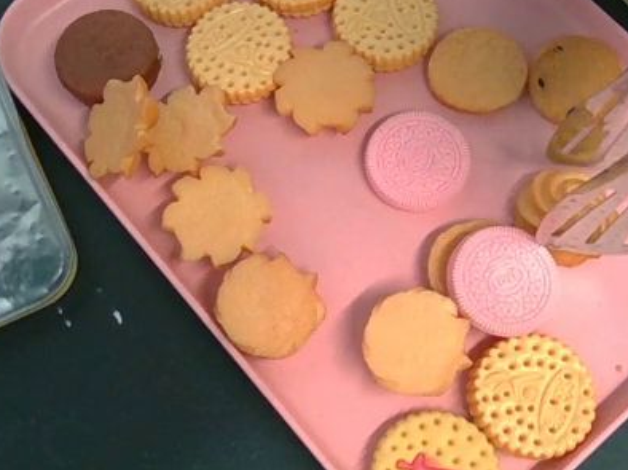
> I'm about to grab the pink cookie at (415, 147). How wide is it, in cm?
4.4 centimeters.
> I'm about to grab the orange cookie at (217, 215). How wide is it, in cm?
3.7 centimeters.
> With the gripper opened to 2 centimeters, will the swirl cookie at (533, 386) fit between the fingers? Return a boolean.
False
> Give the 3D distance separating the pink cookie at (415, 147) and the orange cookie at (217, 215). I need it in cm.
8.7 centimeters.
